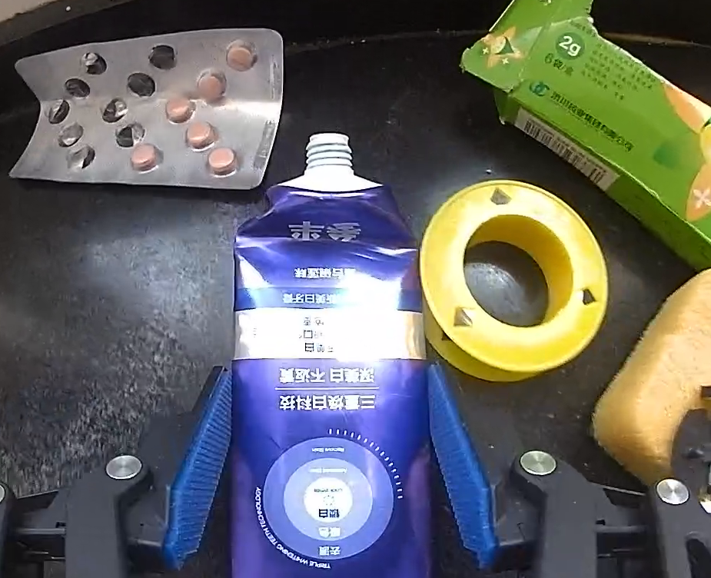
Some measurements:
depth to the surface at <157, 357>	13.9 centimetres
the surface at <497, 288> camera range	14.9 centimetres
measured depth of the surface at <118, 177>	15.8 centimetres
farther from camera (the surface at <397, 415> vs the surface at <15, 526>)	the surface at <397, 415>
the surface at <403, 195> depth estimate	16.0 centimetres
